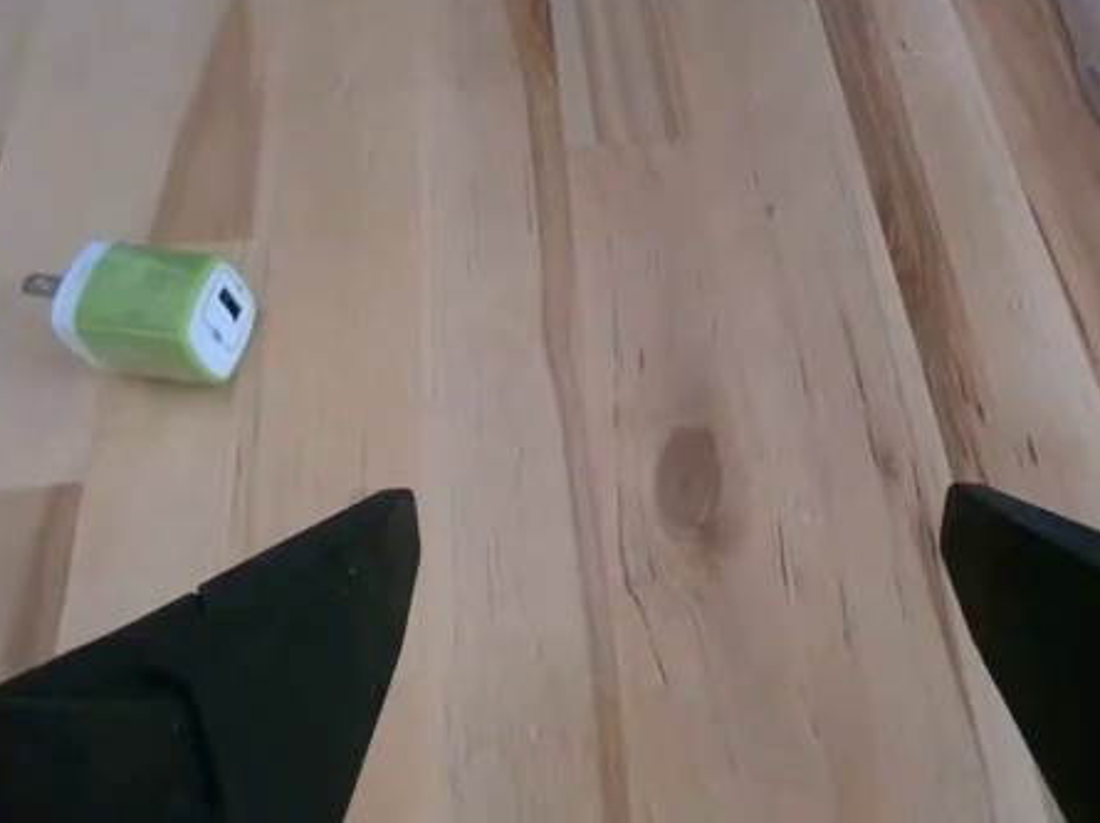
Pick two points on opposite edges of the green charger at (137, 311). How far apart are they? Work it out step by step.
Actual size ≈ 3.3 cm
Edge pixels: (130, 375), (146, 248)
Apparent size = √((146 - 130)² + (375 - 248)²) = 128 px
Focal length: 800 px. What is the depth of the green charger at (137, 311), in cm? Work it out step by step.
Depth = focal length × actual size / apparent size = 800 × 3.3 / 128 = 20.6 cm
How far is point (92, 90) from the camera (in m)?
0.258
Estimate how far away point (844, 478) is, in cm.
19.9
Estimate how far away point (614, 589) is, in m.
0.190
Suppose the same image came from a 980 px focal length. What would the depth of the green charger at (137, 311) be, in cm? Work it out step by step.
Depth = focal length × actual size / apparent size = 980 × 3.3 / 128 = 25.3 cm
